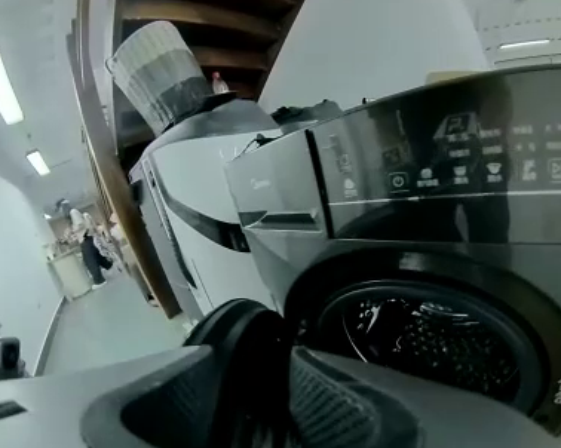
measured depth of the surface at (x=175, y=160) ... 0.68 meters
the surface at (x=165, y=184)/the surface at (x=307, y=95) farther from lens ... The surface at (x=307, y=95)
the surface at (x=91, y=361) depth (from camera) ... 1.25 meters
camera-to-surface at (x=253, y=244) distance ... 0.43 meters
the surface at (x=91, y=361) / the surface at (x=307, y=95) distance ... 2.76 meters
lens-to-surface at (x=120, y=165) distance ... 1.38 meters
the surface at (x=132, y=258) depth estimate ... 1.66 meters
